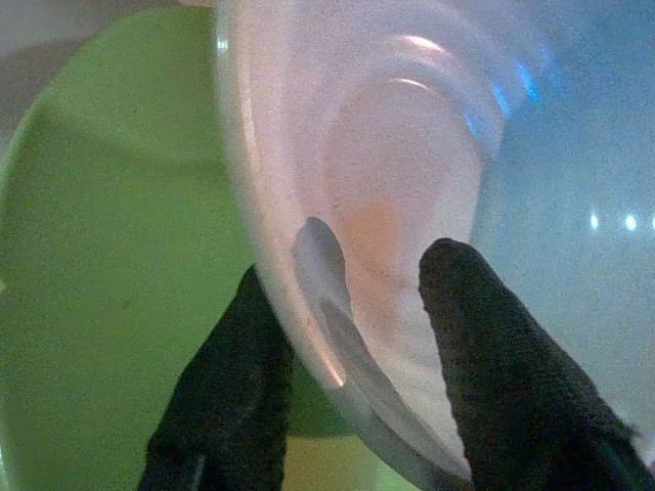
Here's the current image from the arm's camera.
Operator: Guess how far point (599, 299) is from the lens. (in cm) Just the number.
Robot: 14.2
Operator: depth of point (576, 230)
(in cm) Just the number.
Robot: 14.5
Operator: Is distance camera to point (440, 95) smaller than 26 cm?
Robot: Yes
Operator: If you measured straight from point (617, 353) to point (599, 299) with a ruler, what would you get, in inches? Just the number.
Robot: 0.7
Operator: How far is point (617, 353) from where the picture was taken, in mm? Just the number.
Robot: 136
